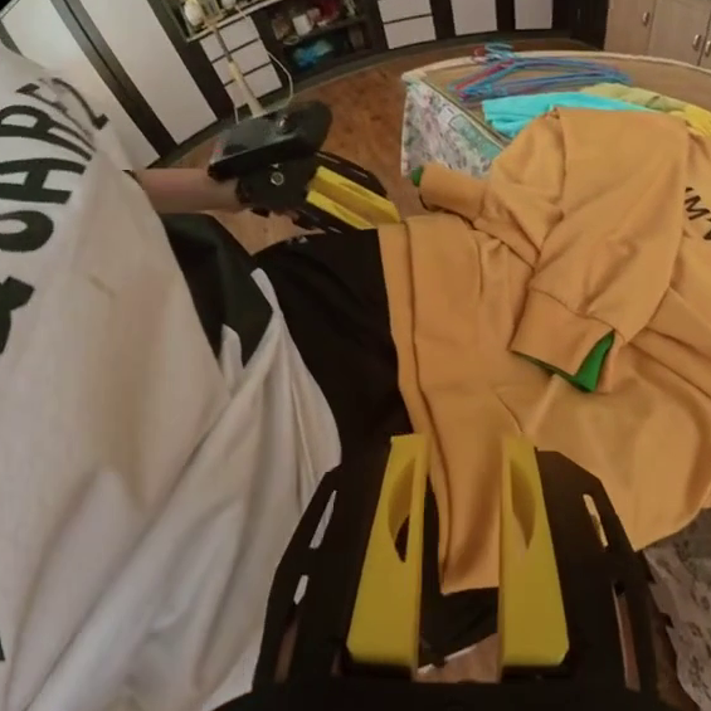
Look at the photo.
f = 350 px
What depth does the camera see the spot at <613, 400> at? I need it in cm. 24.4
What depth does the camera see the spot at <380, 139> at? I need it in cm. 167.5
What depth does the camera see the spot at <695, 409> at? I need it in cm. 20.7
